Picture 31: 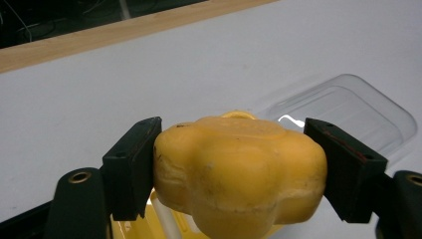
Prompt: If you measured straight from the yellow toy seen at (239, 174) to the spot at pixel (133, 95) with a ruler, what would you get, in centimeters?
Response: 20.7

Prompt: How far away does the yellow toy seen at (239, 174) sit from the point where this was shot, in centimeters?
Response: 6.0

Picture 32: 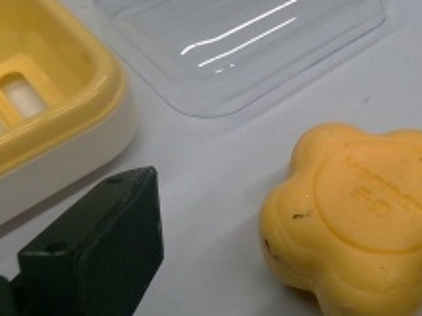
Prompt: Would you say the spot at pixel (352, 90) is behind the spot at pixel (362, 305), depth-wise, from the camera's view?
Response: Yes

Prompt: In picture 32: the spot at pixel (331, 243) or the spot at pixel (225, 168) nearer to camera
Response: spot at pixel (331, 243)

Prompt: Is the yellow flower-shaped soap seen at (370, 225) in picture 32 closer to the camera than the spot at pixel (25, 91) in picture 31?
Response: Yes

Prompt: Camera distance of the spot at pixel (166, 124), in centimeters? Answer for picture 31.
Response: 21.9

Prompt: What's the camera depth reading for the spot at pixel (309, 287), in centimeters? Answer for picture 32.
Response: 11.4

